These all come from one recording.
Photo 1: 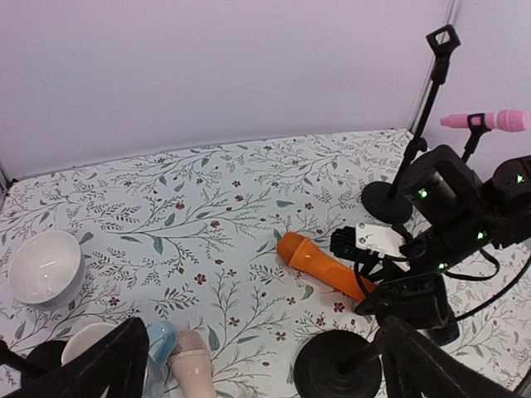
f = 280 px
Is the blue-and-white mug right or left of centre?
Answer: left
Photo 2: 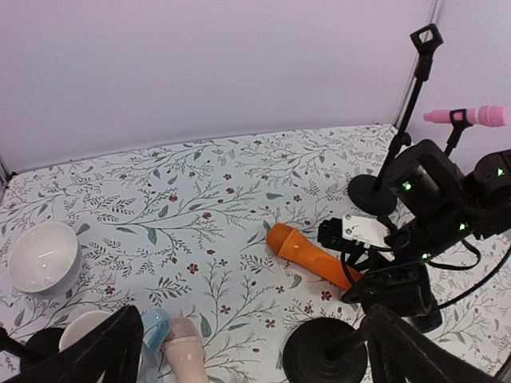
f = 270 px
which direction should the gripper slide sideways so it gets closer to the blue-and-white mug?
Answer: left
